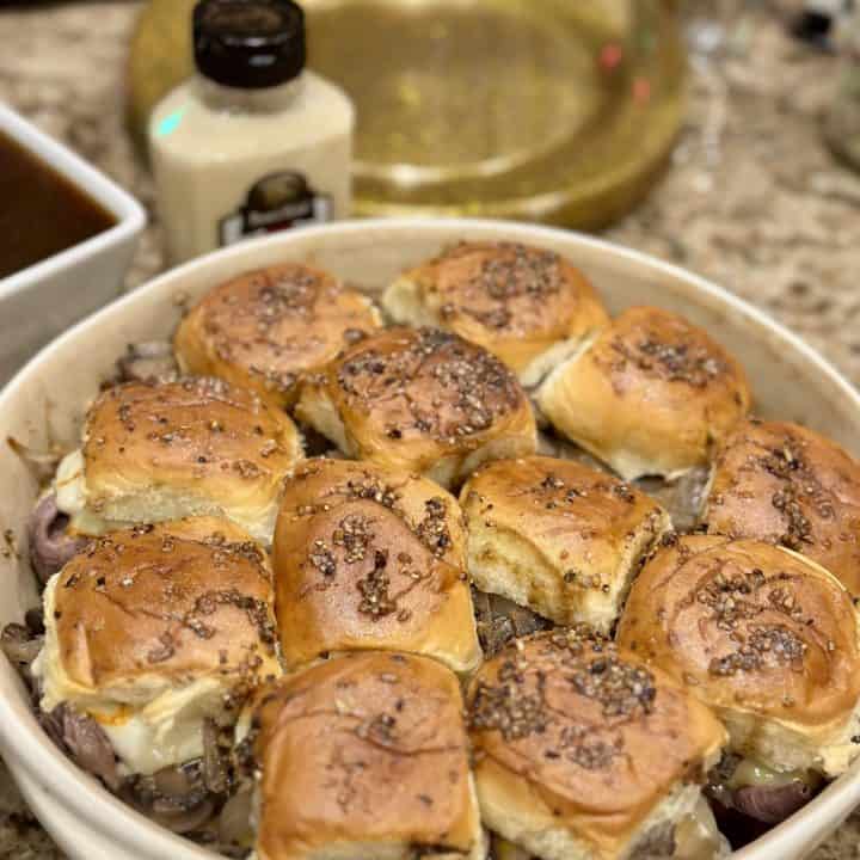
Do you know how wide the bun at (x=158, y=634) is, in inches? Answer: 2.3 in or so.
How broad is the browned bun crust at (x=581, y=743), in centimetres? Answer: Just about 6.2 cm.
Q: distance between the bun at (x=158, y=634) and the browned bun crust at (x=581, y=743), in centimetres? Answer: Around 11.3 cm.
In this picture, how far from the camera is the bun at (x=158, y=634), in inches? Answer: Its depth is about 19.3 in.
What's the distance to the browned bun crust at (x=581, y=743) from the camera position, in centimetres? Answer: Close to 47.4 cm.
